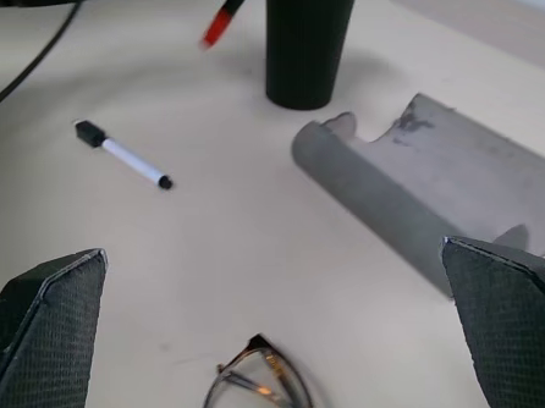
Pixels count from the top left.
From the lens, point (x=169, y=183) is about thirty-two centimetres away.
Relative to the camera, point (x=148, y=209) sits at a depth of thirty centimetres.
Point (x=83, y=348) is at a depth of eight centimetres.
Taking depth into account, point (x=515, y=308) and point (x=172, y=381) are sixteen centimetres apart.
In the real scene, point (x=83, y=348) and point (x=169, y=183) are separated by twenty-four centimetres, point to point.
